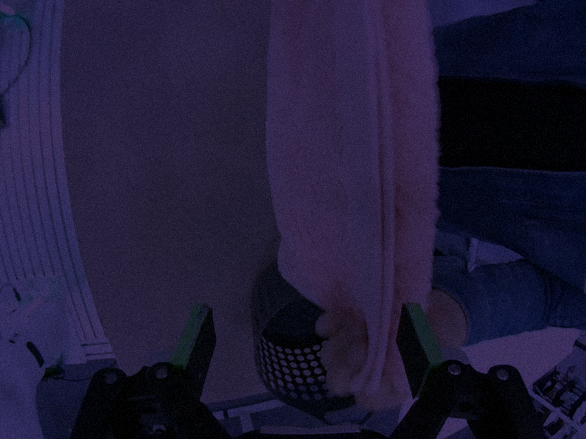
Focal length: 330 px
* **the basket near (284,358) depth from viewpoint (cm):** 59
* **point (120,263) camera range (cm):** 54
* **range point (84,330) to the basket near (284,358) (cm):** 51
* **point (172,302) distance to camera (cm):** 58
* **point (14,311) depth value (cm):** 54
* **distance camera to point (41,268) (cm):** 62
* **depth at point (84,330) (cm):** 67
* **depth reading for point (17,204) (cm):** 57
